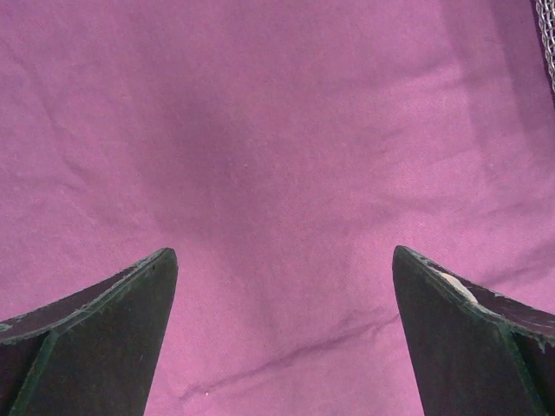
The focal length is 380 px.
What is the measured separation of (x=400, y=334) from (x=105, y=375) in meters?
0.222

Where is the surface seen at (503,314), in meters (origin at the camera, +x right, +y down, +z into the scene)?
(0.050, 0.023, 0.080)

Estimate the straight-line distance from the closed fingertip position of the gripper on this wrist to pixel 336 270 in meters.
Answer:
0.111

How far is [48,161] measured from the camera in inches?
8.66

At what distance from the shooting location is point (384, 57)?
229 mm

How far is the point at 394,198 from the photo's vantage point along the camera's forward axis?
0.807 ft

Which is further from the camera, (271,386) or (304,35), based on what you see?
(271,386)

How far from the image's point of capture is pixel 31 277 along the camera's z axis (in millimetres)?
231

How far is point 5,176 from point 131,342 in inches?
6.75

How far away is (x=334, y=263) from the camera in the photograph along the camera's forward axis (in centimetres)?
25.0

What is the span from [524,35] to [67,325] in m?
0.289

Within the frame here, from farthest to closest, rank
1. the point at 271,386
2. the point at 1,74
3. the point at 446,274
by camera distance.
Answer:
the point at 271,386 → the point at 1,74 → the point at 446,274

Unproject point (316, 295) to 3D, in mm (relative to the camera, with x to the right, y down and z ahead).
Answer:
(27, 59, 253)

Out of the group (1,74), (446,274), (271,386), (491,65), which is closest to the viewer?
(446,274)

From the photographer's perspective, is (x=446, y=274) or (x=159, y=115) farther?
(x=159, y=115)

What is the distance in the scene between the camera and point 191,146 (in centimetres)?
22.7

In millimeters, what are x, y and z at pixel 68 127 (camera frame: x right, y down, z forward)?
(-120, -46, 218)

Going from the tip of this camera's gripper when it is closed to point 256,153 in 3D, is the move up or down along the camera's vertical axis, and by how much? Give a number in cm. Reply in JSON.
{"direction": "up", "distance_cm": 5.2}

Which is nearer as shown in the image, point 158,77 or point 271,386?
point 158,77

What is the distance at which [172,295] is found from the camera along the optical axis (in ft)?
0.473

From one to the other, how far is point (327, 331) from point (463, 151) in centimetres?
15.3

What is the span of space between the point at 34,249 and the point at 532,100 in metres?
0.331

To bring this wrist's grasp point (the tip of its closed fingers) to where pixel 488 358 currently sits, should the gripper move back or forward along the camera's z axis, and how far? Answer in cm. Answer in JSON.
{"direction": "back", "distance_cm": 7.2}

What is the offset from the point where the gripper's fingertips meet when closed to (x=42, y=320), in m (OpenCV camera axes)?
(-0.053, 0.005, -0.067)

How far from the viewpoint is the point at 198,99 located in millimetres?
222

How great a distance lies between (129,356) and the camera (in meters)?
0.105
